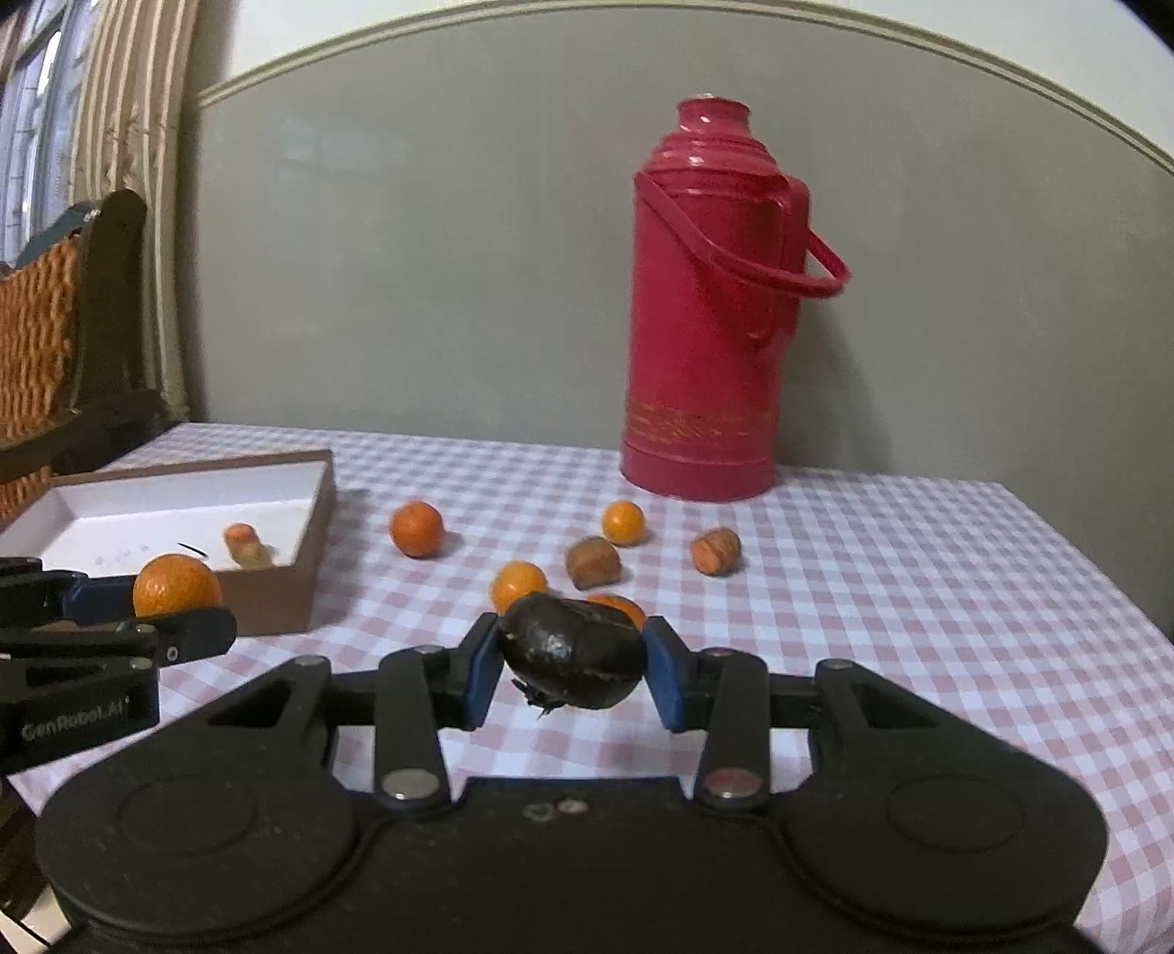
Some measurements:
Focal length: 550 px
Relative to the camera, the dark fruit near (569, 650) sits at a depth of 12.2 cm.
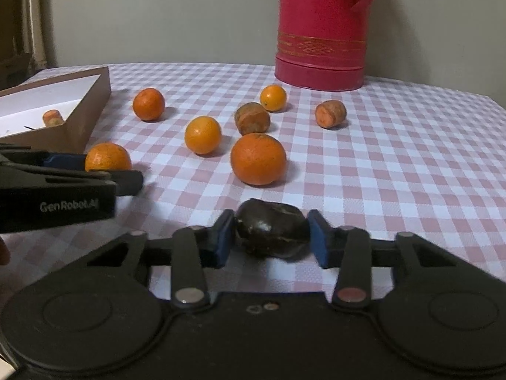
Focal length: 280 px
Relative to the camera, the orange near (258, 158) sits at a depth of 19.3 cm.
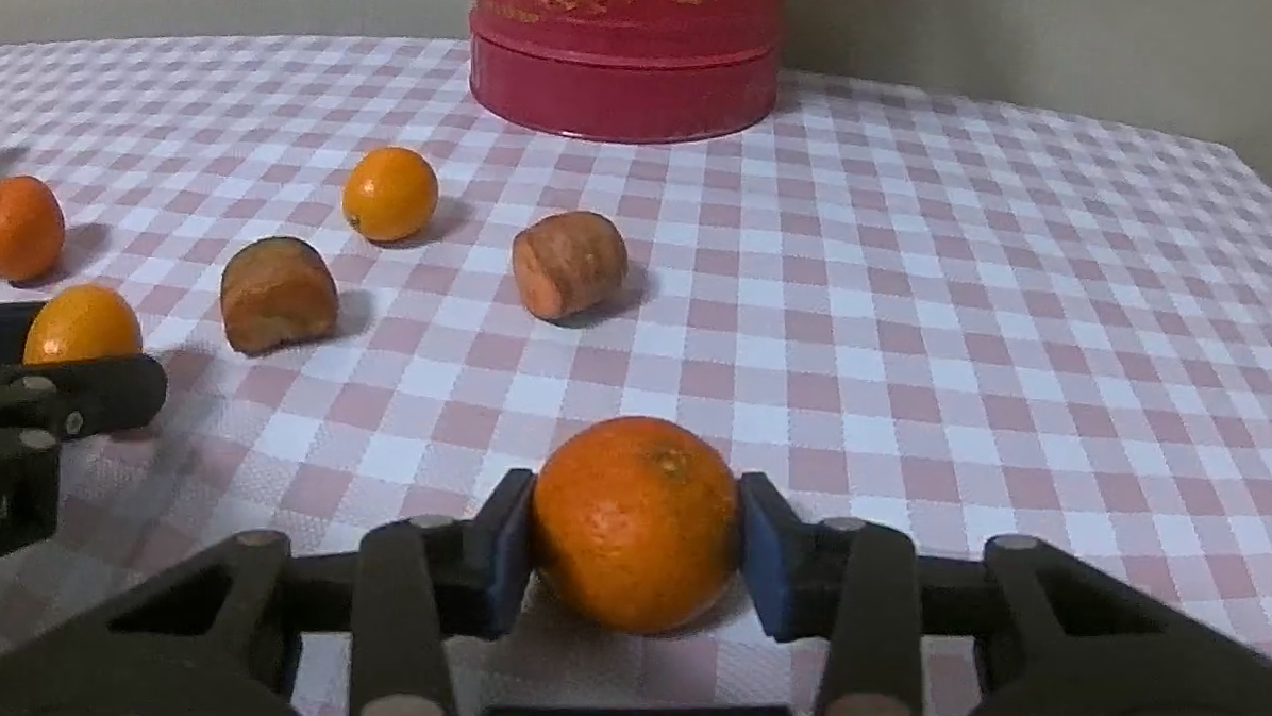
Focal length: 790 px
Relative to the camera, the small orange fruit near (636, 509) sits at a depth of 12.1 cm.
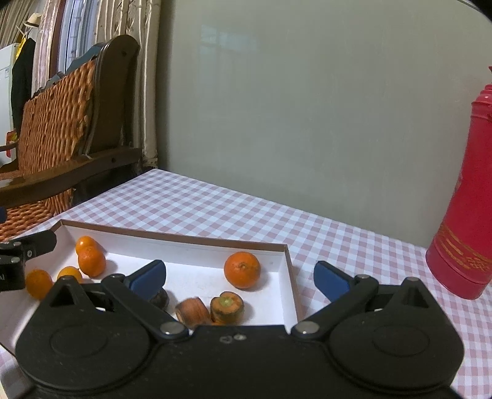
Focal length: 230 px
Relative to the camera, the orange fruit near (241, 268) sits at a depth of 24.2 cm.
